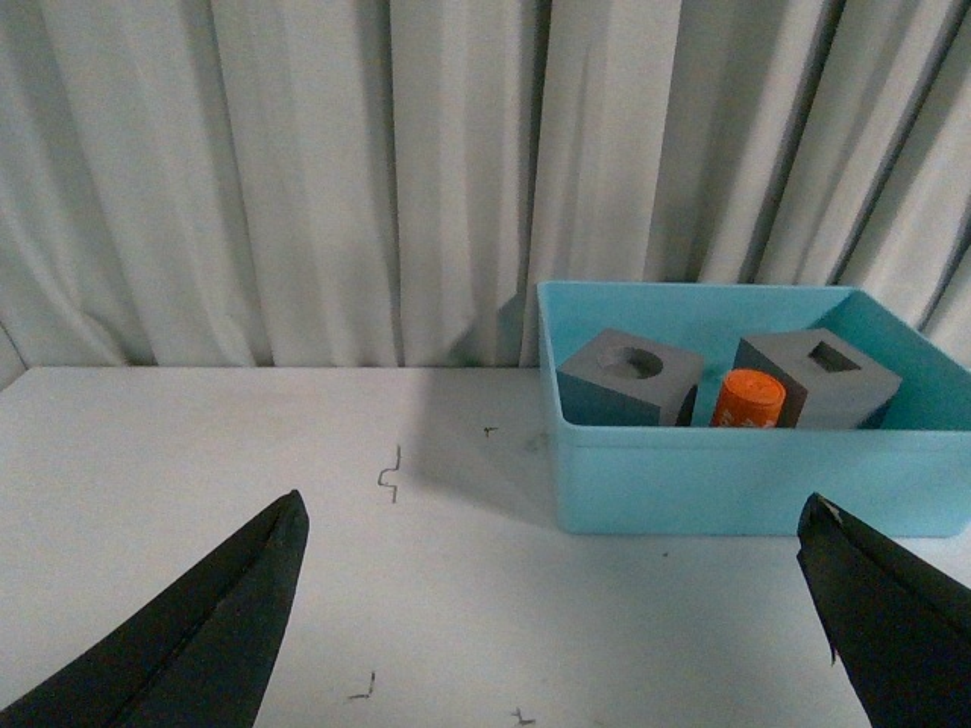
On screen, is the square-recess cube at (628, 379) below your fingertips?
no
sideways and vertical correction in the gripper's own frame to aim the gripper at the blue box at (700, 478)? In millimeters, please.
135 mm to the right, 194 mm down
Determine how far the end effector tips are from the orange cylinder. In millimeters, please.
~394 mm
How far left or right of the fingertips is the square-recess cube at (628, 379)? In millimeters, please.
100 mm to the right
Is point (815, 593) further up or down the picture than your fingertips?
down
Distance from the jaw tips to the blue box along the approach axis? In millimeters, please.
~237 mm
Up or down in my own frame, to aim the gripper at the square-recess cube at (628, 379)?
down
